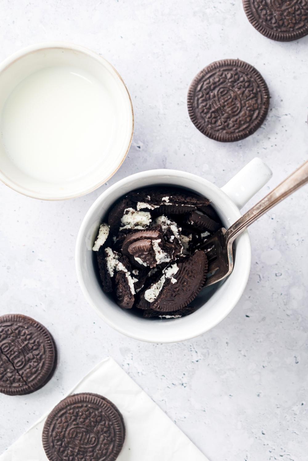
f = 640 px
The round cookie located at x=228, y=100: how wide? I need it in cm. 4.7 cm.
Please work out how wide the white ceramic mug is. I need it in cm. 10.9 cm.
